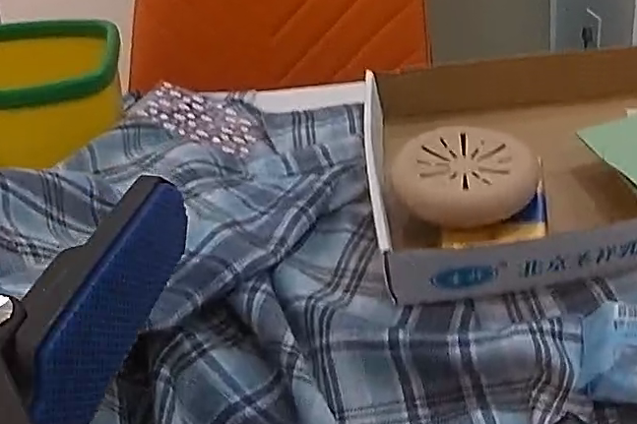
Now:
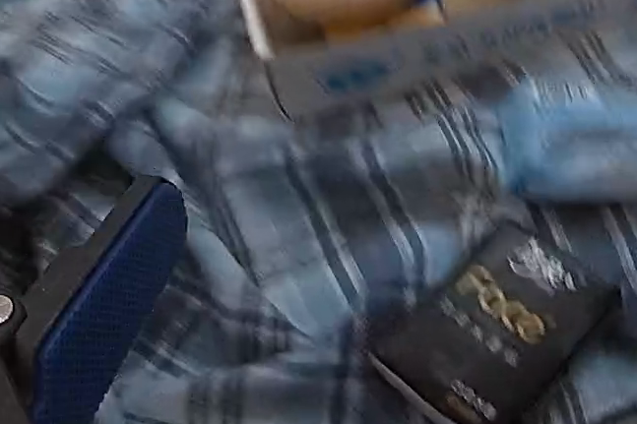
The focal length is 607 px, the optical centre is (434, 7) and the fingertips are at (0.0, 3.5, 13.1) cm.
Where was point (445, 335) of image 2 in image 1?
out of view
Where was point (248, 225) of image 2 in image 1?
[346, 386]
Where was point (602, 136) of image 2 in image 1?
out of view
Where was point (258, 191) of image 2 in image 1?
[360, 360]
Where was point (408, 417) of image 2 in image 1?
out of view
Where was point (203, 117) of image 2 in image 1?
[319, 288]
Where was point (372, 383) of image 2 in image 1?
out of view
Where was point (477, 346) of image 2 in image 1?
out of view
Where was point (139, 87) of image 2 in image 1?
[262, 248]
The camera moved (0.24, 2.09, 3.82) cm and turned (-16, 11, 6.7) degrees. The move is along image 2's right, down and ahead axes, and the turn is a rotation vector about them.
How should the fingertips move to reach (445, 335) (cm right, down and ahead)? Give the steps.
Same point in image 1: out of view, so can't triangulate
Estimated depth ≈ 15.3 cm
Right of the camera ≈ 0.3 cm
Down from the camera ≈ 9.3 cm
From the fingertips = (right, down, depth) − fingertips = (0.3, 9.3, 15.3) − (0.0, 3.5, 13.1) = (0.3, 5.8, 2.2) cm
Would closing now pinch that exact spot? no
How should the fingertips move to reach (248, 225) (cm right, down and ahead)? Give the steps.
Same point in image 1: (346, 386)
Lens distortion: too large to triangulate
Estimated depth ≈ 20.7 cm
Right of the camera ≈ -6.9 cm
Down from the camera ≈ 8.1 cm
From the fingertips = (right, down, depth) − fingertips = (-6.9, 8.1, 20.7) − (0.0, 3.5, 13.1) = (-6.9, 4.6, 7.6) cm
Would closing now pinch that exact spot? no
